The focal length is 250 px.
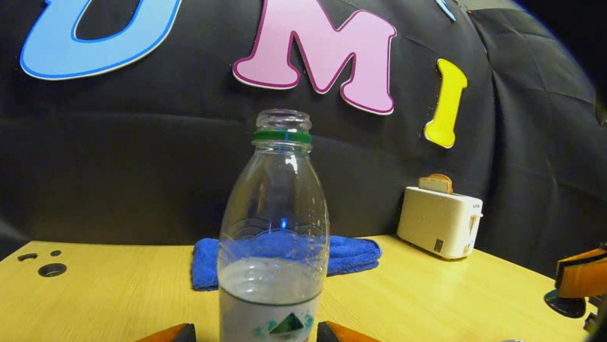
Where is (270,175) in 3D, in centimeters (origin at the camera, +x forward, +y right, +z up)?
(12.0, -1.6, -0.2)

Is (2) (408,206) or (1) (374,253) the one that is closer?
(1) (374,253)

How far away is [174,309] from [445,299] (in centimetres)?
41.5

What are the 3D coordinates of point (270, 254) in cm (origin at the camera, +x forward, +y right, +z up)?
(10.9, -1.5, -4.4)

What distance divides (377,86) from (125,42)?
19.27 inches

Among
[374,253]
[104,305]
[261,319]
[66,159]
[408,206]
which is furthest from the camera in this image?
[408,206]

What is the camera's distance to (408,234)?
0.625 m

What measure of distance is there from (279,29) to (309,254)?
43.6 cm

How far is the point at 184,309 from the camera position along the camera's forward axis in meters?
0.225

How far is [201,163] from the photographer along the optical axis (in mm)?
390

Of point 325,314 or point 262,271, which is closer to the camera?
point 262,271

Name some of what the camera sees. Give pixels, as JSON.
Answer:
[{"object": "uncapped water bottle", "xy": [271, 280]}]

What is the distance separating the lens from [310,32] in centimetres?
41.1

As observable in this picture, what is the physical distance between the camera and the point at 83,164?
29.1 cm

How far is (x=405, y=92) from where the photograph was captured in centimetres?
55.7

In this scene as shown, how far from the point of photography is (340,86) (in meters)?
0.471

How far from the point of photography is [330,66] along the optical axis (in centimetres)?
44.9

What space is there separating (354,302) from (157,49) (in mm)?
530
